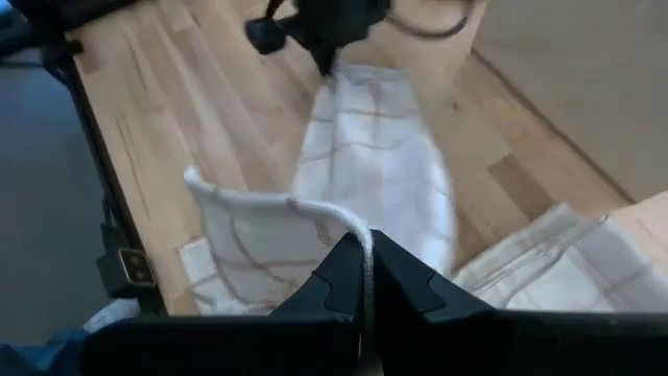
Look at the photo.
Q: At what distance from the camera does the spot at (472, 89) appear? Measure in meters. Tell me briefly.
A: The spot at (472, 89) sits about 0.456 m away.
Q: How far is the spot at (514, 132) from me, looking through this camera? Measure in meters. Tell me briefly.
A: 0.431 m, roughly.
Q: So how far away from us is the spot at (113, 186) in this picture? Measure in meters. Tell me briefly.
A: Approximately 0.428 m.
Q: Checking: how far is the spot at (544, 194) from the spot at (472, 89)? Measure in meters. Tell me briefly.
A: ~0.165 m
